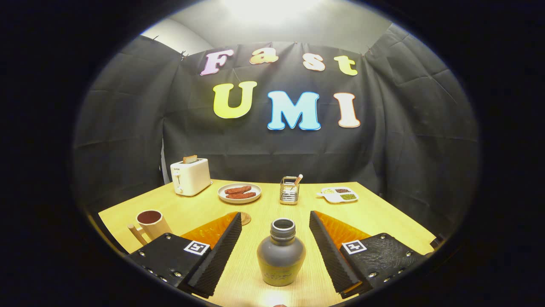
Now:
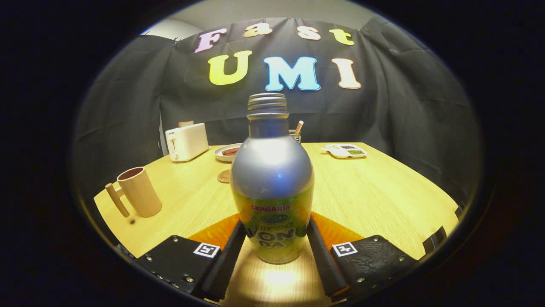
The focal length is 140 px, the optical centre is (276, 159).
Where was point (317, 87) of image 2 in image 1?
[318, 126]
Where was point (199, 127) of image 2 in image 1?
[203, 164]
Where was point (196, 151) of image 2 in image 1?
[199, 187]
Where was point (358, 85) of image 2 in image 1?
[357, 123]
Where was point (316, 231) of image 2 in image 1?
moved
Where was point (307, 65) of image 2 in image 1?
[310, 101]
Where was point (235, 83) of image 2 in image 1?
[238, 118]
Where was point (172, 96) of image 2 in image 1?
[176, 121]
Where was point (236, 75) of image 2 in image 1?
[240, 109]
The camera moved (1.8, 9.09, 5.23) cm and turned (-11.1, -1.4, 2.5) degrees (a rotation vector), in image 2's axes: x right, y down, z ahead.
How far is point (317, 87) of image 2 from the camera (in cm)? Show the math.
In image 1: (318, 126)
Lens distortion: too large to triangulate
Depth: about 66.9 cm
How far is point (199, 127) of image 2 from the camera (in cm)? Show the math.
In image 1: (203, 164)
Lens distortion: too large to triangulate
Depth: about 61.1 cm
